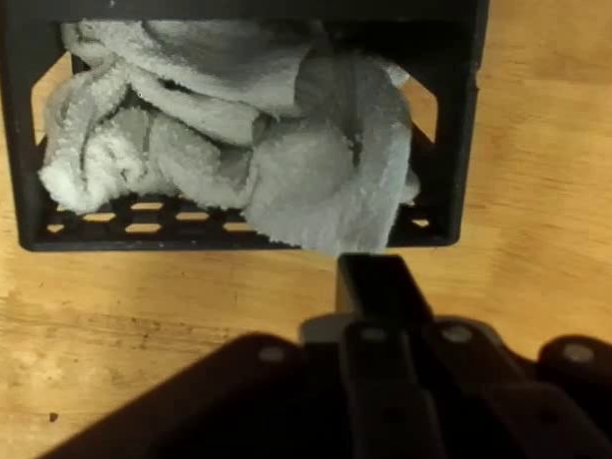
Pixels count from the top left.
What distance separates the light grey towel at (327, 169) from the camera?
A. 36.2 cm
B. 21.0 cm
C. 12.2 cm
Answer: B
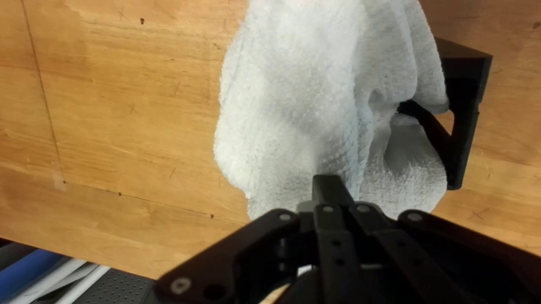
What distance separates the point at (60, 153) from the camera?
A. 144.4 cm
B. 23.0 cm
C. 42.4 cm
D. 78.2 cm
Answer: C
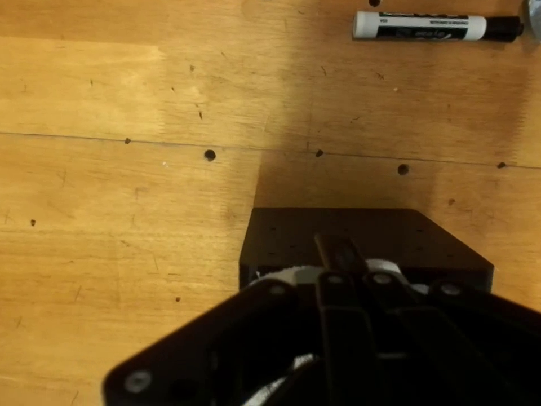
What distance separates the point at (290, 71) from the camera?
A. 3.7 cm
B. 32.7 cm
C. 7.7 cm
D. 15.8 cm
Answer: B
